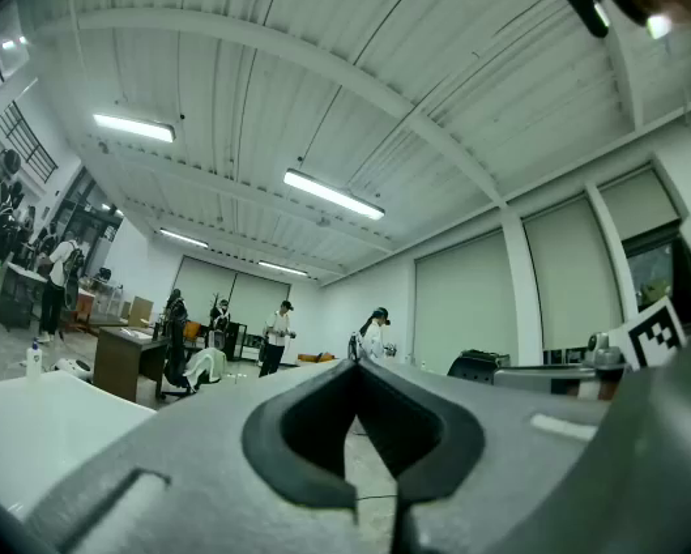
between point (440, 269) and point (460, 178) which is further from camera
I think point (440, 269).
between point (431, 273) and point (355, 131) which is further from camera
I think point (431, 273).
between point (345, 244) and point (438, 359) which is further from camera
I think point (345, 244).
Tell me if point (374, 299) is nearer to the camera than 2.7m.
no
